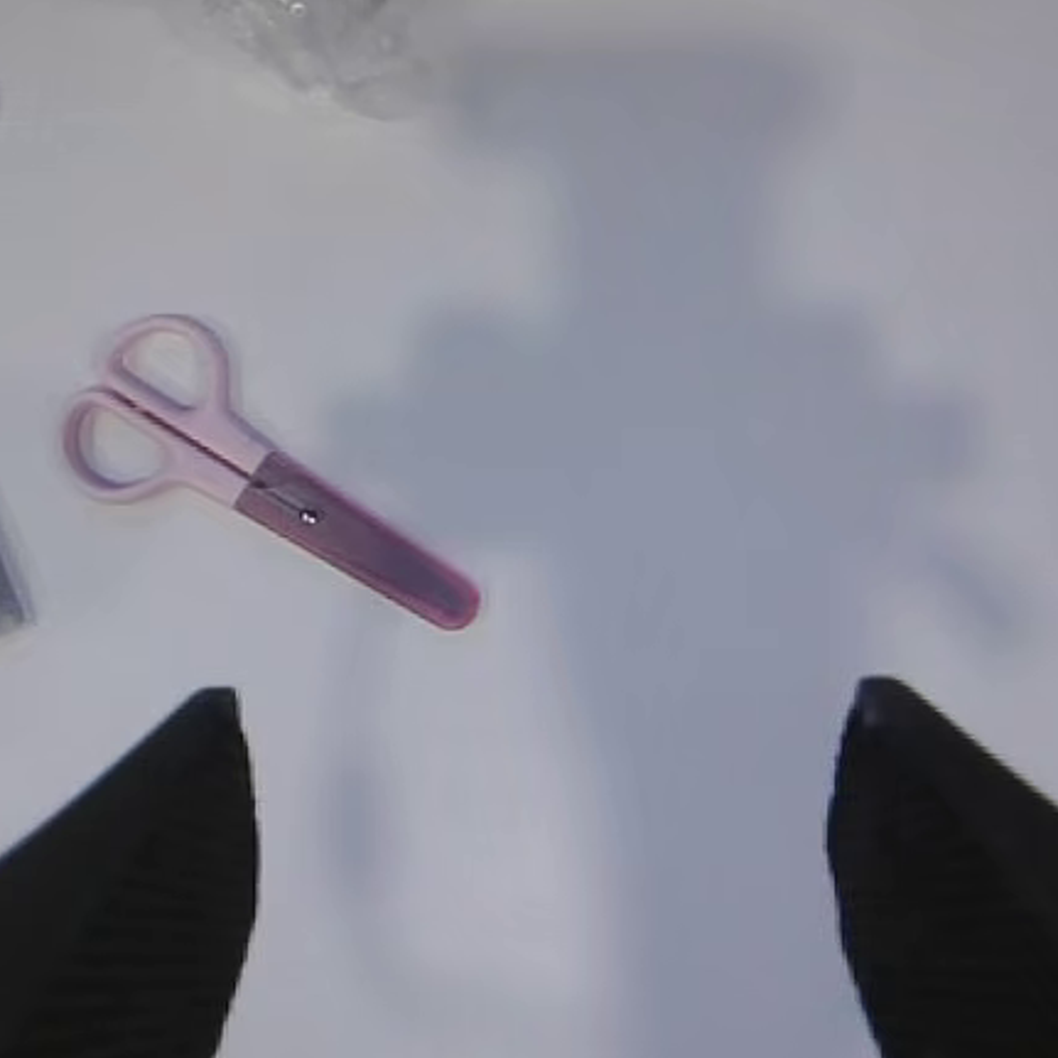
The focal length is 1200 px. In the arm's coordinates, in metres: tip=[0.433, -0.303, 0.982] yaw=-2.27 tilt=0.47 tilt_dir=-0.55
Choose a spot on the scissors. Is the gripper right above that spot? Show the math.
Scissors: pixel (212, 455)
Where the gripper would land: (576, 593)
Offset right in the picture: about -0.097 m
Offset up in the picture: about 0.036 m
Picture right, in the arm's axes = (cos(yaw), sin(yaw)) = (cos(-2.27), sin(-2.27)) = (-0.644, -0.765)
Picture up, in the arm's axes = (-sin(yaw), cos(yaw)) = (0.765, -0.644)
Move = offset right * picture right + offset up * picture up = -0.097 * (-0.644, -0.765) + 0.036 * (0.765, -0.644) = (0.090, 0.051) m
Goal = tip + move = (0.433, -0.303) + (0.090, 0.051) = (0.523, -0.252) m
Length of the move = sqrt(0.090^2 + 0.051^2) = 0.103 m
Lined up (within 0.02 m)? 0.103 >= 0.02, so no
